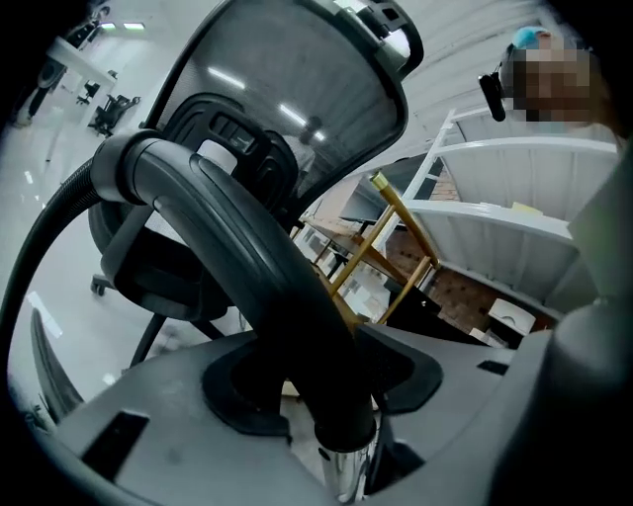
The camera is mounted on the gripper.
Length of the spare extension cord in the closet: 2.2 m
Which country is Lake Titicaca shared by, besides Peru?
Bolivia

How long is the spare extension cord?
The spare extension cord is 2.2 m long.

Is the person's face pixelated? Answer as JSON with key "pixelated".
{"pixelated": true}

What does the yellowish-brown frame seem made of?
It seems to be made of wood.

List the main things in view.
Office chair, black hose, yellowish-brown frame, white railing, person

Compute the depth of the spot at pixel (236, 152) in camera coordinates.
178 mm

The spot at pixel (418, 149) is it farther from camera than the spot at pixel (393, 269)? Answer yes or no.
yes

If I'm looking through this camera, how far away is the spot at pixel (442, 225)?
567 mm

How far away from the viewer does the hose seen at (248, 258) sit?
57 mm

